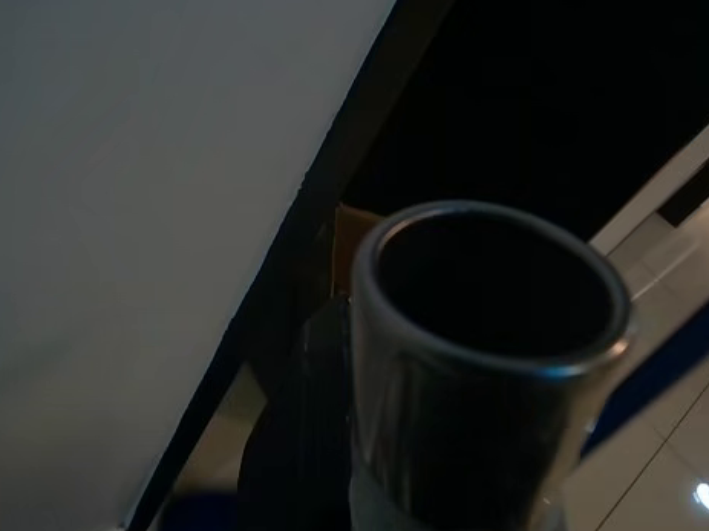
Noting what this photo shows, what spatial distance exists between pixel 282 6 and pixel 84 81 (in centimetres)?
8.3

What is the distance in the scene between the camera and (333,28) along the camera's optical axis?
26.9 cm

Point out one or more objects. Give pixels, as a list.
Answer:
- upright broom pole (487, 351)

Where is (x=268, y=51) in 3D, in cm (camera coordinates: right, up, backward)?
(-3.6, 9.0, -25.3)

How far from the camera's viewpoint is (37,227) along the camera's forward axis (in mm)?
242

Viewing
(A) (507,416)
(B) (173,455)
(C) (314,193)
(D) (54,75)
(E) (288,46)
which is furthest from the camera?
(B) (173,455)

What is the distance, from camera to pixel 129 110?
0.227 meters

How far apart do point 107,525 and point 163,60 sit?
59.3cm

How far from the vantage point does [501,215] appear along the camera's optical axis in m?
0.068

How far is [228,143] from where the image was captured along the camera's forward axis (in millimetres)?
285

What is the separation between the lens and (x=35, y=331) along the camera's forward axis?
0.971 ft

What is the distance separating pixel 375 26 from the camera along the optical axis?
0.939ft

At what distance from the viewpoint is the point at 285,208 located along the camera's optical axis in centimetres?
36.9

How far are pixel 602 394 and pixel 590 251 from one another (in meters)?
0.015

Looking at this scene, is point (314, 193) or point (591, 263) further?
point (314, 193)

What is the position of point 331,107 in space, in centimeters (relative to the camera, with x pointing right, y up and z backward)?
(-1.2, 8.2, -31.6)

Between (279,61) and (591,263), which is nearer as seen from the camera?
(591,263)

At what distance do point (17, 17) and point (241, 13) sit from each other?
0.267ft
